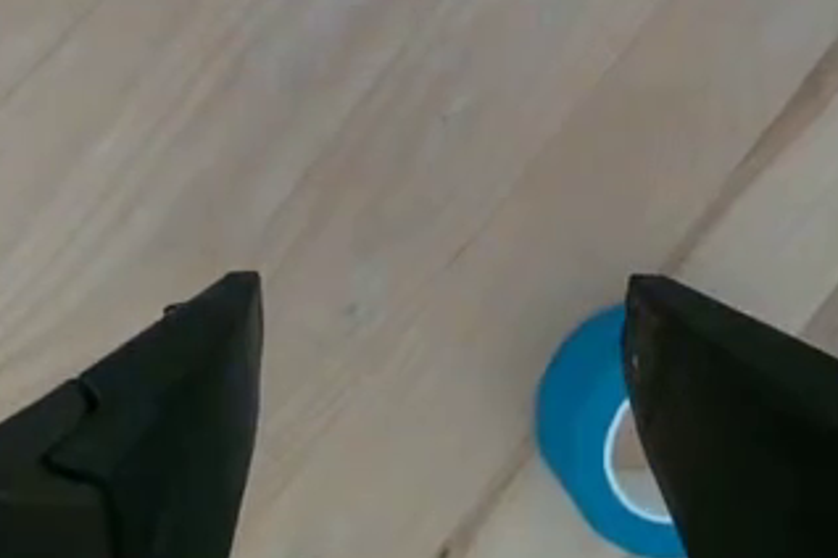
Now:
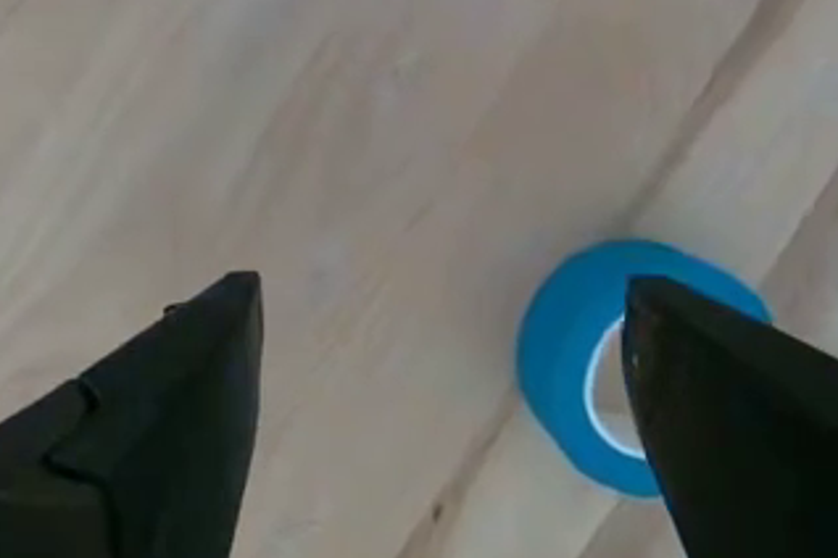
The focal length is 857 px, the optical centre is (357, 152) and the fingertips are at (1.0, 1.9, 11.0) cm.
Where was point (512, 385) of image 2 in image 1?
[530, 433]
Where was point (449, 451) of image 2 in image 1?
[463, 493]
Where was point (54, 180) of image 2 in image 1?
[101, 190]
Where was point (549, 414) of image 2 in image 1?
[565, 466]
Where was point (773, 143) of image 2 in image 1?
[810, 212]
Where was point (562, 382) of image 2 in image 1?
[582, 437]
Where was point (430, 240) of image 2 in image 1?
[466, 280]
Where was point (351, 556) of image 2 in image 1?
out of view
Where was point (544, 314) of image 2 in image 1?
[570, 364]
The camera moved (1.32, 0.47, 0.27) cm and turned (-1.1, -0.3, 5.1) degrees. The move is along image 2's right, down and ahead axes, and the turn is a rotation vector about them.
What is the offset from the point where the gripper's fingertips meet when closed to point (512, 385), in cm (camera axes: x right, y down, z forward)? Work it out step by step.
Same point in image 1: (530, 433)
Lens distortion: small
Corrected for the turn = (530, 433) rotated by (1.1, 0.3, -5.1) degrees = (557, 399)
Parallax in x = 557 - 512 = 45 px
Pixels from centre = 557 - 357 = 200 px
Depth = (focal length × move right - pixels from centre × move ahead) / parallax = (857 × 1.32 - 200 × 0.27) / 45 = (1131.24 - 54) / 45 = 1077.24 / 45 = 23.9 cm
Right of the camera = (x - centre x) × depth / focal length = (512 - 357) × 23.9 / 857 = 4.3 cm
Down from the camera = (y - centre y) × depth / focal length = (385 - 152) × 23.9 / 857 = 6.5 cm
From the fingertips = (right, down, depth) - fingertips = (4.3, 6.5, 23.9) - (1.0, 1.9, 11.0) = (3.3, 4.6, 12.9) cm
If I closed now, would that point be between the fingertips? no
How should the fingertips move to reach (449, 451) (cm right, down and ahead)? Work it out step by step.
Same point in image 1: (463, 493)
Lens distortion: small
Corrected for the turn = (463, 493) rotated by (1.1, 0.3, -5.1) degrees = (496, 463)
Parallax in x = 496 - 449 = 47 px
Pixels from centre = 496 - 357 = 139 px
Depth = (focal length × move right - pixels from centre × move ahead) / parallax = (857 × 1.32 - 139 × 0.27) / 47 = (1131.24 - 37.53) / 47 = 1093.71 / 47 = 23.3 cm
Right of the camera = (x - centre x) × depth / focal length = (449 - 357) × 23.3 / 857 = 2.5 cm
Down from the camera = (y - centre y) × depth / focal length = (451 - 152) × 23.3 / 857 = 8.1 cm
From the fingertips = (right, down, depth) - fingertips = (2.5, 8.1, 23.3) - (1.0, 1.9, 11.0) = (1.5, 6.2, 12.3) cm
If I closed now, would that point be between the fingertips? no
